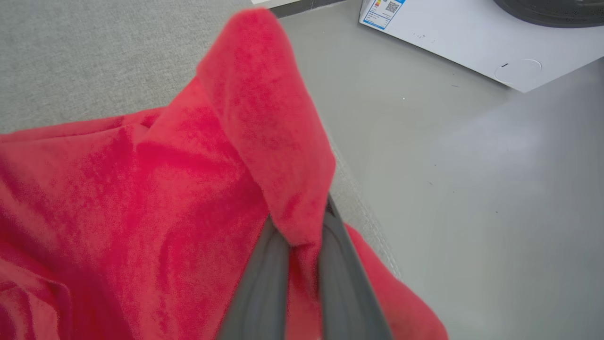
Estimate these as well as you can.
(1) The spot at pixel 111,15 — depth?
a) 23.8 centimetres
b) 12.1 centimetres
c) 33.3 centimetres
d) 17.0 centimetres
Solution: d) 17.0 centimetres
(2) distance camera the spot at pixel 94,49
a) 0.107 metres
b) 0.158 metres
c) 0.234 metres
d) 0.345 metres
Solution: b) 0.158 metres
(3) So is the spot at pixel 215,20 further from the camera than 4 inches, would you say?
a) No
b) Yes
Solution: b) Yes
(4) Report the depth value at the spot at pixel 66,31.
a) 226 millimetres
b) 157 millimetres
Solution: b) 157 millimetres
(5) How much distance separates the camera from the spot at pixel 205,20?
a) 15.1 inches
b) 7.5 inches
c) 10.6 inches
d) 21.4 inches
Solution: b) 7.5 inches
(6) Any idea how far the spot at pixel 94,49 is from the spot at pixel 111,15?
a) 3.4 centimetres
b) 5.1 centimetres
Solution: a) 3.4 centimetres
